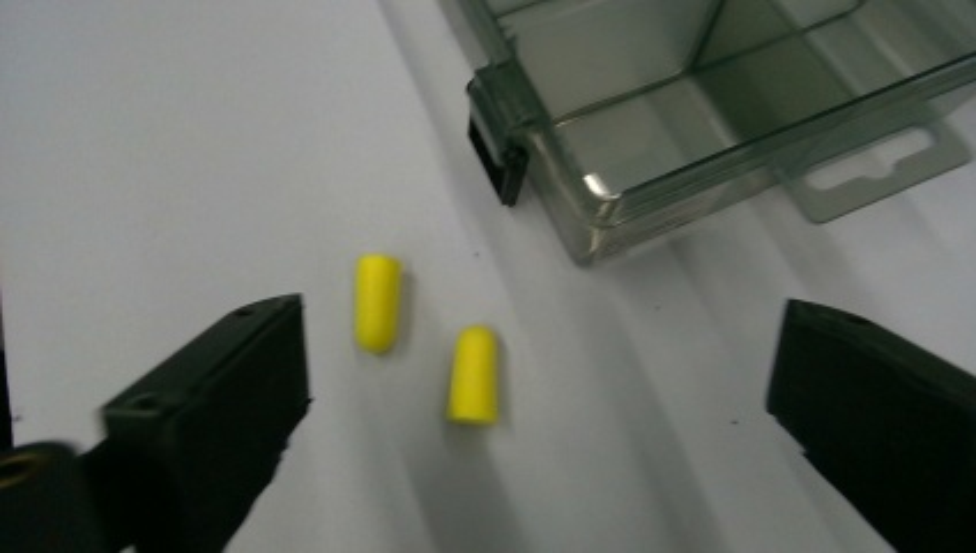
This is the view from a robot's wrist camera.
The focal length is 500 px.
How wide is the yellow earplug seen at (378, 270), so I know how far to open the claw?
1.1 centimeters

Actual length of the yellow earplug seen at (378, 270), please.
2.6 centimeters

